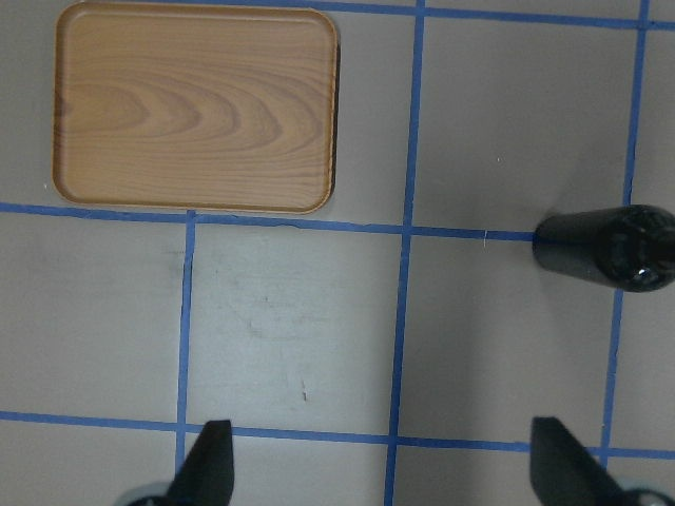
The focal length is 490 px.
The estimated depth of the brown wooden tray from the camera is fifty-four centimetres.
